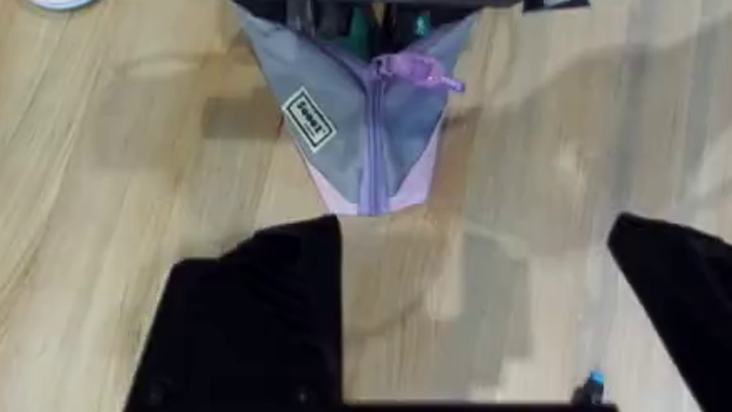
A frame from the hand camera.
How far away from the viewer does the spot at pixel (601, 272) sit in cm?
The spot at pixel (601, 272) sits about 42.5 cm away.
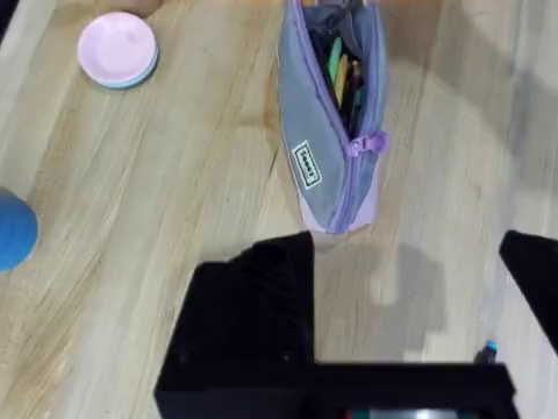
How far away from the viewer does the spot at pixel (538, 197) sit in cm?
The spot at pixel (538, 197) sits about 41.2 cm away.
